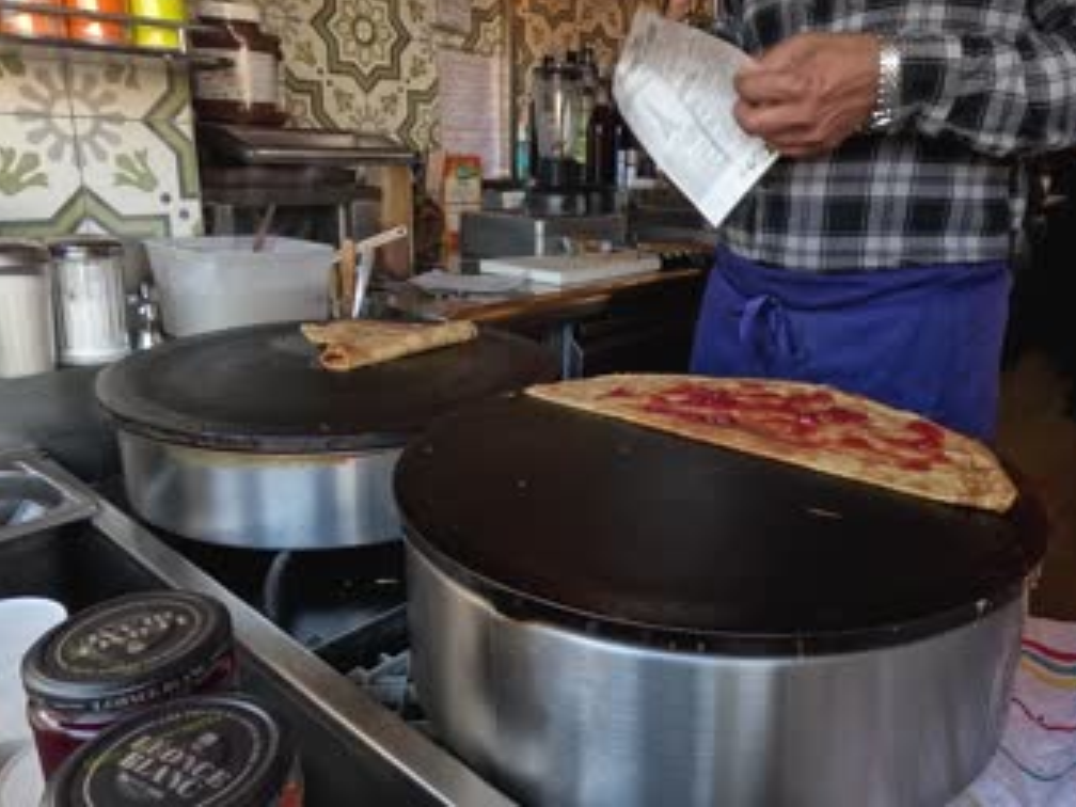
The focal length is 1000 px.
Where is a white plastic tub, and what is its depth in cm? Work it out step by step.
Pixel: (238, 283)
Edge pixels: (158, 283), (325, 280)
Span in pixels = √((325 - 158)² + (283 - 280)²) = 167 px
Real span ≈ 17.2 cm
Depth = focal length · real span / span in pixels = 1000 · 17.2 / 167 = 103.0 cm
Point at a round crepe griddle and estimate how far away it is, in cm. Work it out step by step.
Pixel: (696, 536)
Edge pixels: (395, 491), (1023, 587)
Span in pixels = √((1023 - 395)² + (587 - 491)²) = 635 px
Real span ≈ 34.1 cm
Depth = focal length · real span / span in pixels = 1000 · 34.1 / 635 = 53.7 cm
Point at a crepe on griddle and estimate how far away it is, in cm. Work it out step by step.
Pixel: (379, 341)
Edge pixels: (305, 337), (475, 334)
Span in pixels = √((475 - 305)² + (337 - 334)²) = 170 px
Real span ≈ 15.0 cm
Depth = focal length · real span / span in pixels = 1000 · 15.0 / 170 = 88.2 cm
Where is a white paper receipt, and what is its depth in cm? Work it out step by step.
Pixel: (690, 113)
Edge pixels: (642, 11), (734, 206)
Span in pixels = √((734 - 642)² + (206 - 11)²) = 216 px
Real span ≈ 19.1 cm
Depth = focal length · real span / span in pixels = 1000 · 19.1 / 216 = 88.4 cm
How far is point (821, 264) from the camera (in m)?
0.94
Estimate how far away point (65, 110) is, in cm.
103.9
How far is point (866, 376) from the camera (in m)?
0.93
